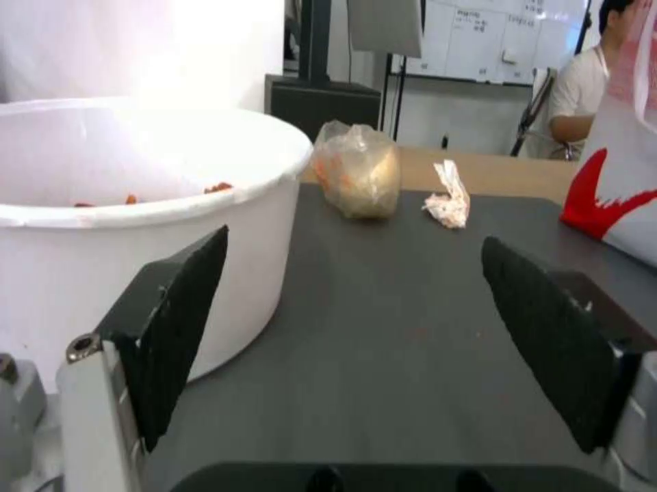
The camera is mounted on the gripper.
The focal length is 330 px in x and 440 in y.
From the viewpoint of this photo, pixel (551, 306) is 87 mm away.
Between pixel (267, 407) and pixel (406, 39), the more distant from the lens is pixel (406, 39).
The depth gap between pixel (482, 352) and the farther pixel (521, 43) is 2559 mm.
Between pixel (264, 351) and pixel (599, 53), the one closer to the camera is pixel (264, 351).
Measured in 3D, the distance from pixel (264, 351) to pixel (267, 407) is 36 mm.
